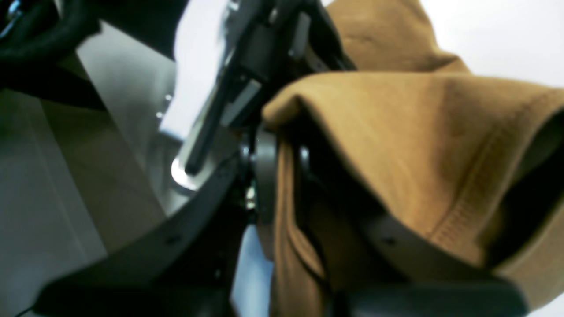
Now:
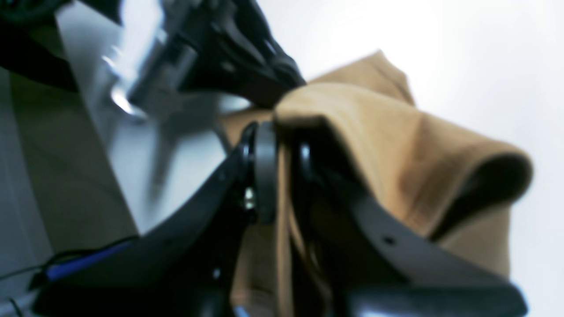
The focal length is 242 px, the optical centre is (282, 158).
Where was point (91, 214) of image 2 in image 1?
[140, 219]
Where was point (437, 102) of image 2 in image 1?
[523, 39]
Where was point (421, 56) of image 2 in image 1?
out of view
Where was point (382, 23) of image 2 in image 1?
out of view
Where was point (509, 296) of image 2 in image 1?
on the gripper
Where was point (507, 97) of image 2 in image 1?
out of view
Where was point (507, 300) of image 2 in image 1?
on the gripper
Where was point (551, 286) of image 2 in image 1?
out of view
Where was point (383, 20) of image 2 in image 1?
out of view
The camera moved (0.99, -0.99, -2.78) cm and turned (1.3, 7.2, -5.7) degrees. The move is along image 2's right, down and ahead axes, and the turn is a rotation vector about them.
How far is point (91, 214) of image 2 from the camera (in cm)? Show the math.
Match in image 1: (140, 219)
Lens distortion: small
With the camera's turn undone = (140, 219) rotated by (-1.3, -7.2, 5.7) degrees = (88, 213)
Parallax in x = 88 - 91 = -3 px, too small to triangulate
Depth by eye ~ 114.4 cm
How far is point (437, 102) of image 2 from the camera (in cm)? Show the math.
Match in image 1: (523, 39)
Lens distortion: too large to triangulate
Depth by eye ~ 18.6 cm
